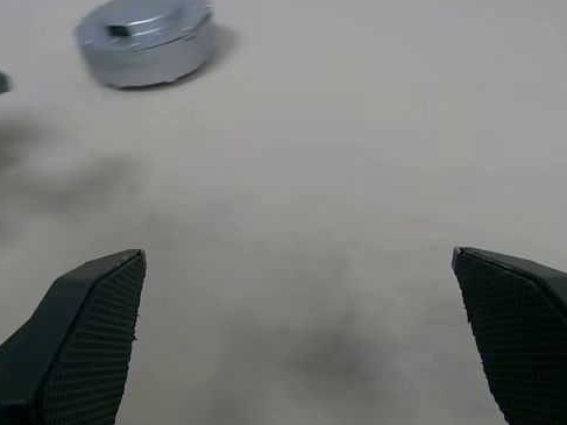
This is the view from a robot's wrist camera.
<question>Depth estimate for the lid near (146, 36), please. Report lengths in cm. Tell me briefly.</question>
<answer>The depth of the lid near (146, 36) is 27 centimetres.</answer>
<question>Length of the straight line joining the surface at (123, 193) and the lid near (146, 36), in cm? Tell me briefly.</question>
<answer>Taking depth into account, the surface at (123, 193) and the lid near (146, 36) are 11 centimetres apart.</answer>
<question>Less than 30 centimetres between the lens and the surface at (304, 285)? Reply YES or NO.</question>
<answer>YES</answer>
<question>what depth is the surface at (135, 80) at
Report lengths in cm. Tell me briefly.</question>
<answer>The depth of the surface at (135, 80) is 28 centimetres.</answer>
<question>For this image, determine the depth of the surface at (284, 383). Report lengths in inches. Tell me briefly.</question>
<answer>The surface at (284, 383) appears at a camera distance of 6 inches.</answer>
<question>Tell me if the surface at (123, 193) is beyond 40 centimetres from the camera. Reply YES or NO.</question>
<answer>NO</answer>
